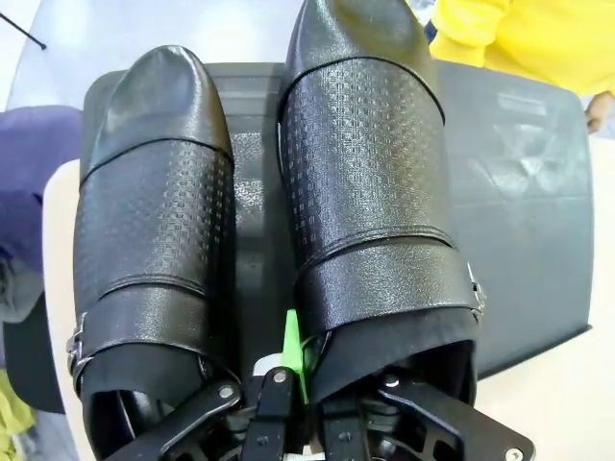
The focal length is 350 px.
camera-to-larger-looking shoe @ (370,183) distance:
5 inches
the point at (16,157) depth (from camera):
16 inches
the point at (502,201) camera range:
10 inches
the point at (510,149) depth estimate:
10 inches
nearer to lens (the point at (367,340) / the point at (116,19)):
the point at (367,340)
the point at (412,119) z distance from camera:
5 inches
